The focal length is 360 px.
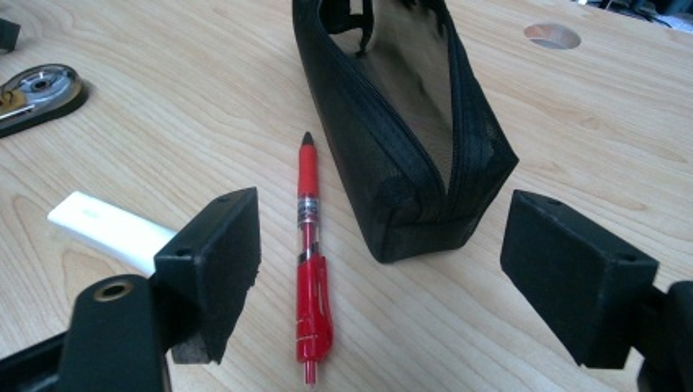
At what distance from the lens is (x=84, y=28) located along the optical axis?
1.074 ft

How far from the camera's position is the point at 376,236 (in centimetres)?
16.0

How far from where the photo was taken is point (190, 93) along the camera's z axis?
267 millimetres

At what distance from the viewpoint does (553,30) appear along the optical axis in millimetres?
334

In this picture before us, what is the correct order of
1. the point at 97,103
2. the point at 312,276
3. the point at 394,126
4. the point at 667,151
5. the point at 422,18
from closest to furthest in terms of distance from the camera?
the point at 394,126 → the point at 312,276 → the point at 422,18 → the point at 667,151 → the point at 97,103

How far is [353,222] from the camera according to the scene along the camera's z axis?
19.6 centimetres

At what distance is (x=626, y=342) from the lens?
7.0 centimetres

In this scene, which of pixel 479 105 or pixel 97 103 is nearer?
pixel 479 105

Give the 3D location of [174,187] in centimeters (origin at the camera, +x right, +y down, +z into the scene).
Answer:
(-10.2, -0.5, 21.1)

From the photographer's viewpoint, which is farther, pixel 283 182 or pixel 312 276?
pixel 283 182

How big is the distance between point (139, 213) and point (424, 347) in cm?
16.7

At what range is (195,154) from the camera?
0.228 metres

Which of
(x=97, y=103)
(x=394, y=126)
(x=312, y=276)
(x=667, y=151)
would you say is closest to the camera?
(x=394, y=126)

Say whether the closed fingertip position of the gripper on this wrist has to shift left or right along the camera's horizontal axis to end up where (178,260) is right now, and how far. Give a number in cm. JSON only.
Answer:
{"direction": "left", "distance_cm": 3.9}

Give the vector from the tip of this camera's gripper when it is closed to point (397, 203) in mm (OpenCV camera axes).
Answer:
(11, -4, 24)

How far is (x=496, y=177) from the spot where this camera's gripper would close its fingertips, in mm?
65

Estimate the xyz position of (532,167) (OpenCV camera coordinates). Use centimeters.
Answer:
(11.7, -1.8, 22.3)

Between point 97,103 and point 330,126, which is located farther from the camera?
point 97,103

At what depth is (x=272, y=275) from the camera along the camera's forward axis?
17.7cm

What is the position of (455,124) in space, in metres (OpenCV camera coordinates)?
(0.045, -0.029, 0.147)

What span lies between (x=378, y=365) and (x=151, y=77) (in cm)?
26.9

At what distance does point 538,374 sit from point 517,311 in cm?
2.7

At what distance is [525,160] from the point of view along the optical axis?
0.226 m

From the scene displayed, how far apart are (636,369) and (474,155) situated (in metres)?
0.112

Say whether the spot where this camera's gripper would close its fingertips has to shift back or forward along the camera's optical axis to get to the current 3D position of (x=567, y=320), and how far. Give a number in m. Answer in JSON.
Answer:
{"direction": "back", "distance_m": 0.035}

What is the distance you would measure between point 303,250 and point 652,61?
0.337m

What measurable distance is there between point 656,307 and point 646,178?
0.657ft
